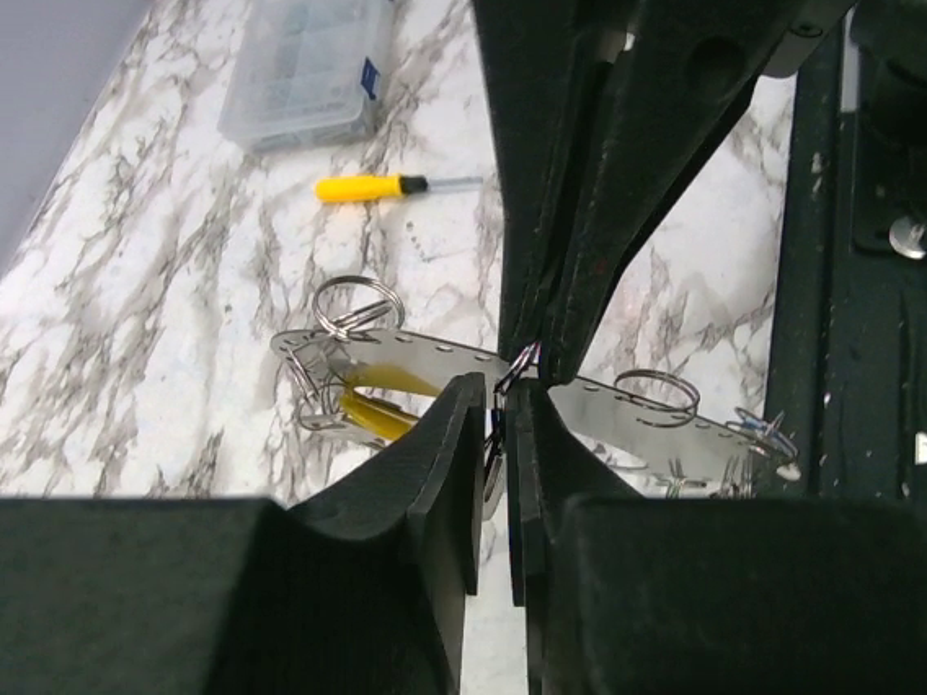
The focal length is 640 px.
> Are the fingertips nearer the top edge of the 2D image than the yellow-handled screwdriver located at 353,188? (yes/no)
No.
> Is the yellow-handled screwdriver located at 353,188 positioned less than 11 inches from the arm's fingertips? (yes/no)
No.
